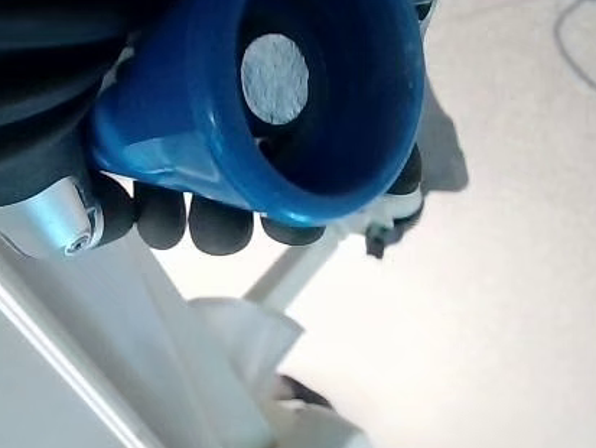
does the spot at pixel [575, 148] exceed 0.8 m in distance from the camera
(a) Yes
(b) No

b

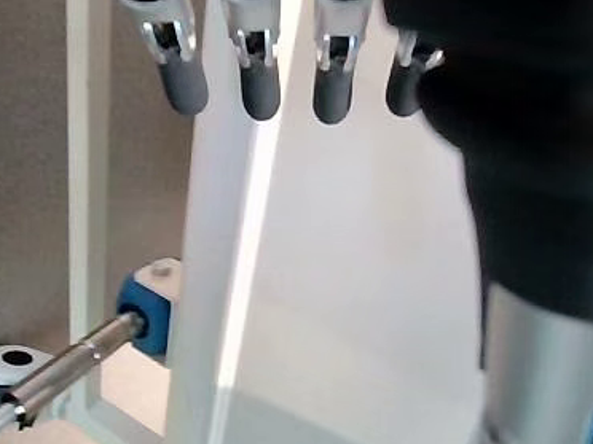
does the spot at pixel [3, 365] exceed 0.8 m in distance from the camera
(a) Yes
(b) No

b

